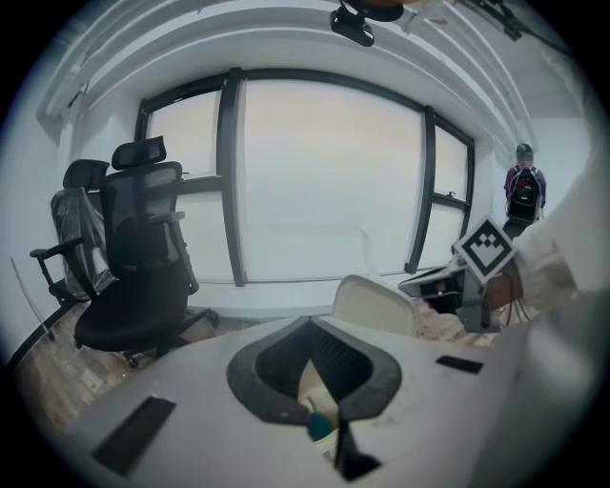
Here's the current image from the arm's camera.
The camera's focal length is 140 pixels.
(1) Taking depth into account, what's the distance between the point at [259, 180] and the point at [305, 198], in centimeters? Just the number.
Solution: 36.7
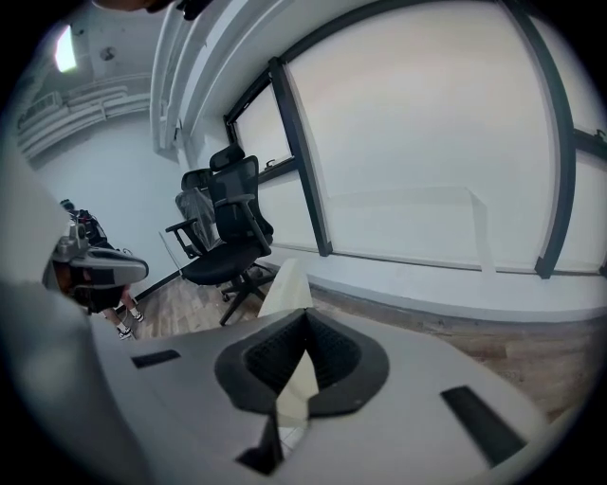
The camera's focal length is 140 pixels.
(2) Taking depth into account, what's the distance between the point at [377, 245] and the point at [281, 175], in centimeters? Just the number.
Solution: 102.0
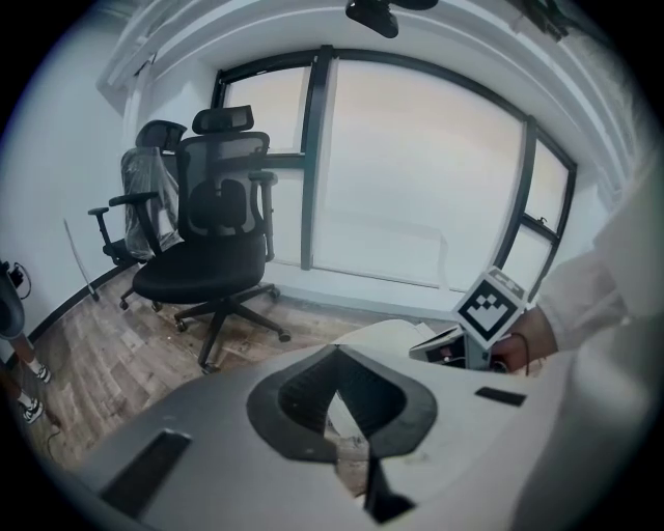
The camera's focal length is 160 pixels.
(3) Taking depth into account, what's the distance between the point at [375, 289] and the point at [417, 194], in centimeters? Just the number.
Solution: 77.5
